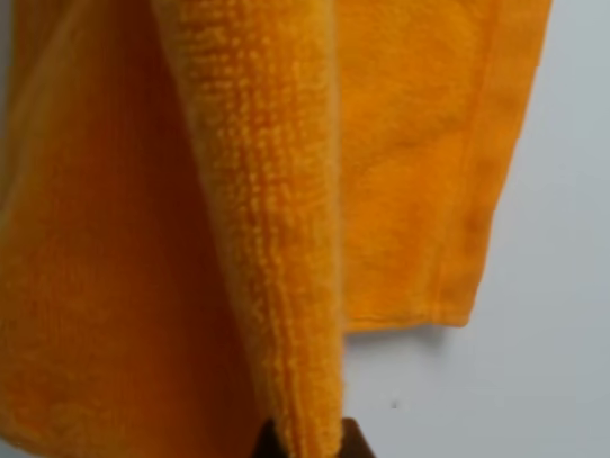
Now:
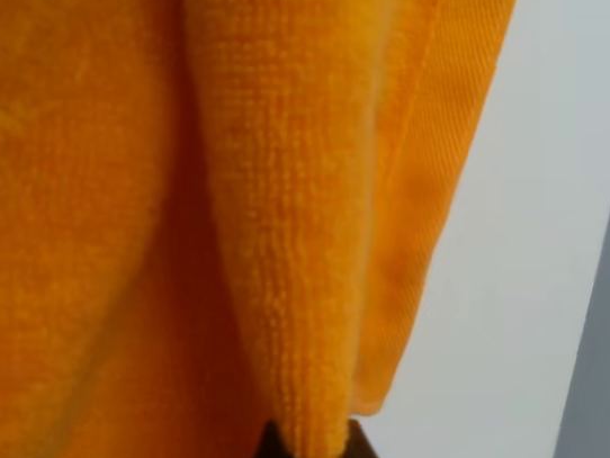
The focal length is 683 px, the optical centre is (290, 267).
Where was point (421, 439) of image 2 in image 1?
[553, 360]
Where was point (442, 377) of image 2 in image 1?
[569, 309]
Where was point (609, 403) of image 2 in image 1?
out of view
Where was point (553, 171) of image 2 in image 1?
out of view
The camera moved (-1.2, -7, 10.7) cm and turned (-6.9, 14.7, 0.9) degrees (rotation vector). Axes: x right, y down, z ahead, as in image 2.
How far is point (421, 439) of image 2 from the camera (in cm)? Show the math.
In image 1: (553, 360)
Lens distortion: small
Without the rotation = (553, 360) rotated by (6.9, -14.7, -0.9) degrees = (365, 271)
Disparity in y = 271 - 439 = -168 px
Pixels from centre = 271 - 267 = 4 px
Depth = (focal length · move down - pixels from centre · move ahead) / disparity = (683 · (-7) - 4 · 10.7) / (-168) = (-4781 - 42.8) / (-168) = -4823.8 / (-168) = 28.7 cm
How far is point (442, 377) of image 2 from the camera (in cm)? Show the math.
In image 1: (569, 309)
Lens distortion: small
Without the rotation = (569, 309) rotated by (6.9, -14.7, -0.9) degrees = (380, 223)
Disparity in y = 223 - 377 = -154 px
Pixels from centre = 223 - 267 = -44 px
Depth = (focal length · move down - pixels from centre · move ahead) / disparity = (683 · (-7) - (-44) · 10.7) / (-154) = (-4781 - (-470.8)) / (-154) = -4310.2 / (-154) = 28.0 cm
